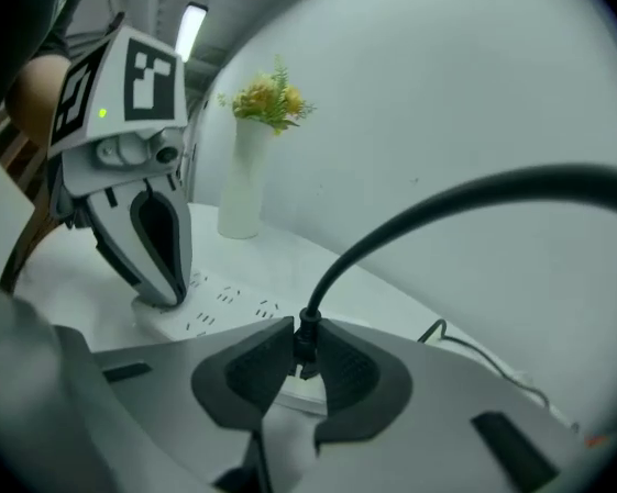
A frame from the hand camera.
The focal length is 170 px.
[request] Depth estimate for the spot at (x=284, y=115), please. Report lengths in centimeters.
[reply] 25.8
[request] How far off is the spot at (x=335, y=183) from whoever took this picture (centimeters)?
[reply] 42.9
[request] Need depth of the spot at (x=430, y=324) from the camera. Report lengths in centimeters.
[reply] 23.0
